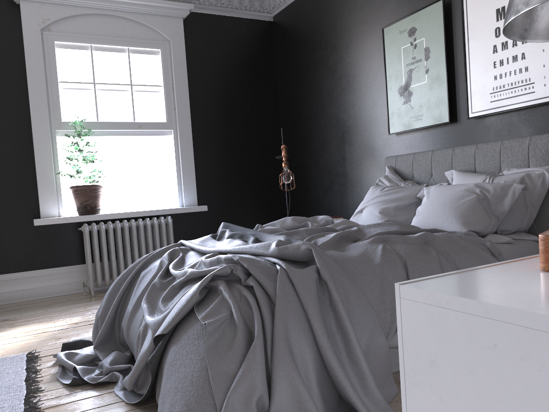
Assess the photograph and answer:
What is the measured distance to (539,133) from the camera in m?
3.51

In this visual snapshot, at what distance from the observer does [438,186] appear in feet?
12.0

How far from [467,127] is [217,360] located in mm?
3138

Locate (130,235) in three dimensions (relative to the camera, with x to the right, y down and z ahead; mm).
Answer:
(-1736, 244, 5734)

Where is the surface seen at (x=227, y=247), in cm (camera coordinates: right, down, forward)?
(-27, 18, 272)

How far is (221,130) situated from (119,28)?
175cm

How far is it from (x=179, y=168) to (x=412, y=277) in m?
4.17

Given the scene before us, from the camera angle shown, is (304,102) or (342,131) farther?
(304,102)

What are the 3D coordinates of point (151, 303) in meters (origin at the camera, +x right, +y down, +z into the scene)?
(-0.68, 0.49, 2.64)

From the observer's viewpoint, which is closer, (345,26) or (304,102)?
(345,26)

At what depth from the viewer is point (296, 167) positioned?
21.7 feet

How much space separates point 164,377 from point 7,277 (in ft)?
13.3

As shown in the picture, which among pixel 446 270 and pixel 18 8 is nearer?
pixel 446 270

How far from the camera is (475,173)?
3832 mm

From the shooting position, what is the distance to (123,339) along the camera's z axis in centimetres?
311

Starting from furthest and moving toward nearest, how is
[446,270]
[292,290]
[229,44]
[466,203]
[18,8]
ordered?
[229,44], [18,8], [466,203], [446,270], [292,290]

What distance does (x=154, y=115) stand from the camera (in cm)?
596

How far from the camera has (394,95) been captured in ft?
15.5

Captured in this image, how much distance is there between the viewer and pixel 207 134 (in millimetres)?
6381

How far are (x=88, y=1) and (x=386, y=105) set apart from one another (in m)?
3.59

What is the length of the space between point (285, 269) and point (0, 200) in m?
4.35

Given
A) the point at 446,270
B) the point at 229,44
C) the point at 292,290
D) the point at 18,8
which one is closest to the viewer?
the point at 292,290

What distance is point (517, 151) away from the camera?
138 inches
